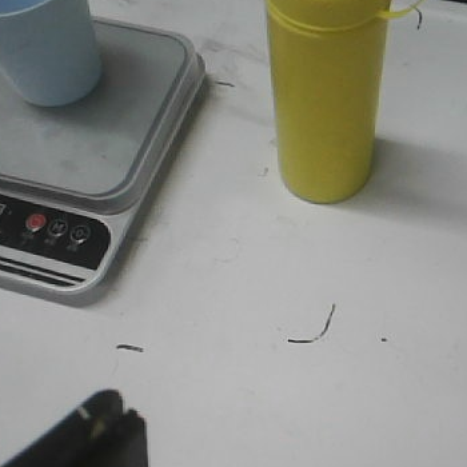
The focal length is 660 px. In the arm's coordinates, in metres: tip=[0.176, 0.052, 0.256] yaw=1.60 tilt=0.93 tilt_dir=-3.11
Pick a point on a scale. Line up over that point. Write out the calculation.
Scale: pixel (23, 195)
Spot straight below the gripper: below the image
Gap right in the image ≈ -0.191 m
Gap up in the image ≈ 0.218 m
Image right, in the arm's axes = (cos(yaw), sin(yaw)) = (cos(1.60), sin(1.60)) = (-0.029, 1.000)
Image up, in the arm's axes = (-sin(yaw), cos(yaw)) = (-1.000, -0.029)
Move = gap right × image right + gap up × image up = -0.191 × (-0.029, 1.000) + 0.218 × (-1.000, -0.029) = (-0.212, -0.197) m
Goal = tip + move = (0.176, 0.052) + (-0.212, -0.197) = (-0.036, -0.145) m
Distance to move = √((-0.212)² + (-0.197)²) = 0.289 m
Lined up before moving (within 0.02 m)? 0.289 ≥ 0.02, so no
